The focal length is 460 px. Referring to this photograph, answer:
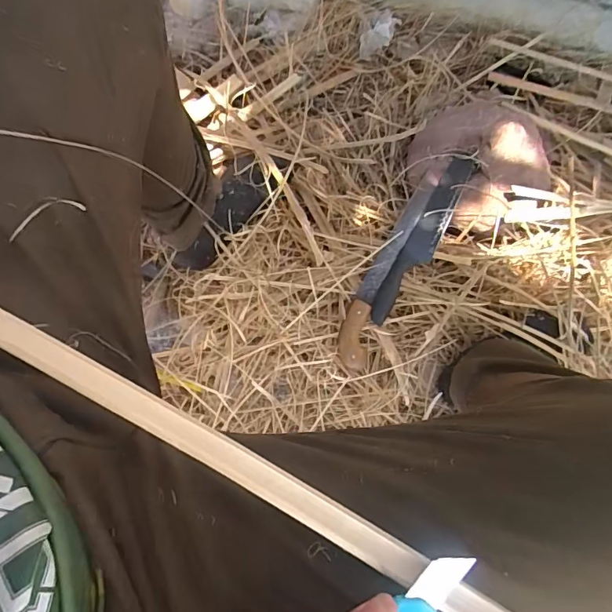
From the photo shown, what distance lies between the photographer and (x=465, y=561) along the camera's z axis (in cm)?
21.4

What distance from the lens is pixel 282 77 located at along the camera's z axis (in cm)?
85.8

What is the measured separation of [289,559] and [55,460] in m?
0.138

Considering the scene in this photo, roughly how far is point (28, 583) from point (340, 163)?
2.190 feet

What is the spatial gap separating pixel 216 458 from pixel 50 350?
10.6 cm

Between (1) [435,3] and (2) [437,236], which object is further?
(1) [435,3]

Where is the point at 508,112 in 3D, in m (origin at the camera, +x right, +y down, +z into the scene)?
(0.305, -0.292, 0.696)

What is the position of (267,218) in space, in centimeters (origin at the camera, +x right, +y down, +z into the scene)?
(-6.0, -13.6, 71.6)

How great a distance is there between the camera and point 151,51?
0.345 meters

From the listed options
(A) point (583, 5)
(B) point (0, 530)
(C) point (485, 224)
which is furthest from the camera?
(A) point (583, 5)

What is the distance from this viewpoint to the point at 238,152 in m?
0.770

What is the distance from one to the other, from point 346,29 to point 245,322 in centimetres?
59.8

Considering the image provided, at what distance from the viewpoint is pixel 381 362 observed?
0.664 meters

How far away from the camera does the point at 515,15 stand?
0.801 m

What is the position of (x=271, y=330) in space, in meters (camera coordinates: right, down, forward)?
(-0.050, 0.036, 0.677)

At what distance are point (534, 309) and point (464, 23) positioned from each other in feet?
1.784

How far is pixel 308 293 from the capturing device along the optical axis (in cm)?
68.9

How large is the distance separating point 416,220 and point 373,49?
1.336 feet

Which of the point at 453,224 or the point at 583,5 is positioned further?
the point at 583,5

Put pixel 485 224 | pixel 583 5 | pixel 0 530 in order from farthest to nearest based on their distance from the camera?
pixel 583 5 → pixel 485 224 → pixel 0 530

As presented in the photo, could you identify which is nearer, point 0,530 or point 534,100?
point 0,530

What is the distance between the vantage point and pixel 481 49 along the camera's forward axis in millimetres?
835

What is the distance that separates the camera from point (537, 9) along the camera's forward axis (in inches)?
30.83
